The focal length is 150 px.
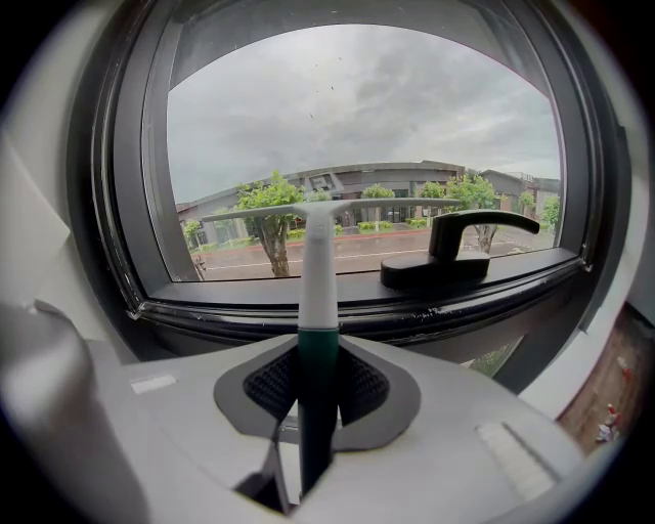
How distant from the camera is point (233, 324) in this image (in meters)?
0.121

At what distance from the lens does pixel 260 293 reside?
150 millimetres

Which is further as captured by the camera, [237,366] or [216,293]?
[216,293]

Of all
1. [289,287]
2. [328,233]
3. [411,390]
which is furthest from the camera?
[289,287]

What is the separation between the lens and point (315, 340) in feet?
0.262

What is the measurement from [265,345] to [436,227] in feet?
0.521

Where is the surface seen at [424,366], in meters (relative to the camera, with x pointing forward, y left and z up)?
(0.054, -0.046, -0.049)

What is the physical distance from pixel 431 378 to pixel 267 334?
4.50 inches

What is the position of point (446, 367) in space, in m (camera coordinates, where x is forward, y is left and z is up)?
(0.049, -0.056, -0.049)

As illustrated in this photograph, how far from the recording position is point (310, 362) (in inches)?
3.06

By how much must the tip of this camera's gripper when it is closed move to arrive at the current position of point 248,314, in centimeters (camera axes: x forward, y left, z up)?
(2.0, 5.9, 0.3)

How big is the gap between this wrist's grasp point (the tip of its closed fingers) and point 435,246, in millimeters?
129

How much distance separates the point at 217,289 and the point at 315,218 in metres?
0.154

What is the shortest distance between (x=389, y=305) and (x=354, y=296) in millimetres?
30

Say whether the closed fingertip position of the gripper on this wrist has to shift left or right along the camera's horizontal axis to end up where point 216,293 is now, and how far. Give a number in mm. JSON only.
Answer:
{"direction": "left", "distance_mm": 116}

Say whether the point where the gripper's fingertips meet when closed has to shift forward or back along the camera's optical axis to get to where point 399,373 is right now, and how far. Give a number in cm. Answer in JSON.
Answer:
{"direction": "back", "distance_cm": 5.3}

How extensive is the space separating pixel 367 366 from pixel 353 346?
0.054 feet

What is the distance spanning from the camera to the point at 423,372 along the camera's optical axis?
5.1cm

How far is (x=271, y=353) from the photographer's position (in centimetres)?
7.0

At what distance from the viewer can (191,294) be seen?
0.521 feet

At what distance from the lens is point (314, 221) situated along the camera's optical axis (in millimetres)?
103

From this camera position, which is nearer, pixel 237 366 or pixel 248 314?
pixel 237 366

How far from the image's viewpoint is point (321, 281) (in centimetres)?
9.0

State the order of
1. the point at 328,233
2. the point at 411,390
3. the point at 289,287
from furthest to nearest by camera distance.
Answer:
the point at 289,287, the point at 328,233, the point at 411,390

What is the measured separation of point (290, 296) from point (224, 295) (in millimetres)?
78

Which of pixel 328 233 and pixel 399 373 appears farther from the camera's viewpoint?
pixel 328 233

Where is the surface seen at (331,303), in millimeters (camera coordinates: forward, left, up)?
(86, -5, -26)
